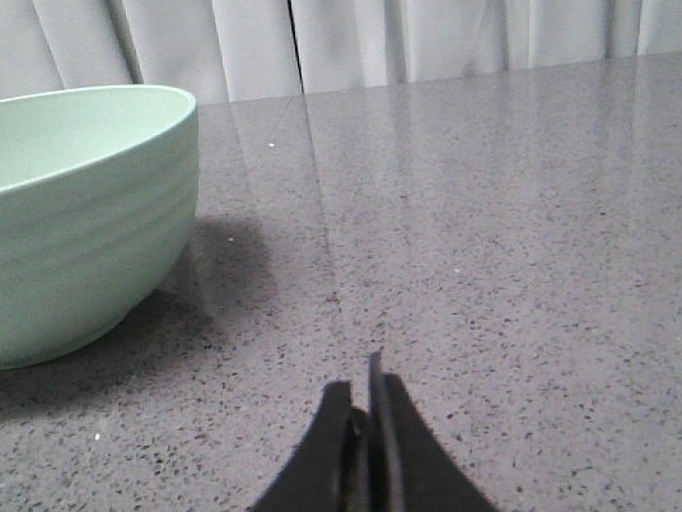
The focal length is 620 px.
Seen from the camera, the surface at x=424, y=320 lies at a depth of 0.28 m.
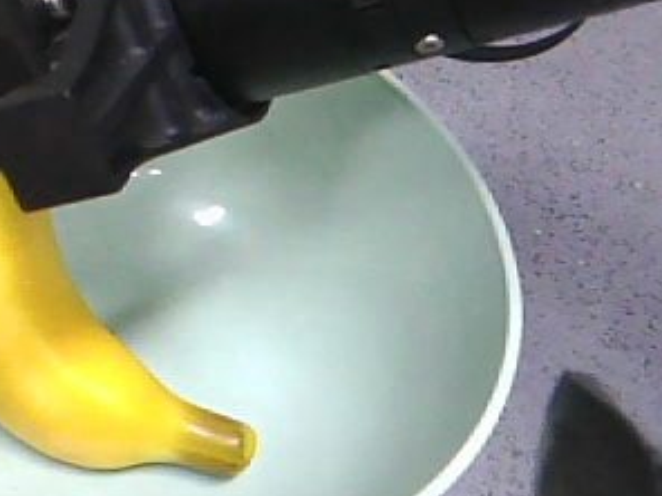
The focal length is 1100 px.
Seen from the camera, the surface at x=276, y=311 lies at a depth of 0.35 m.
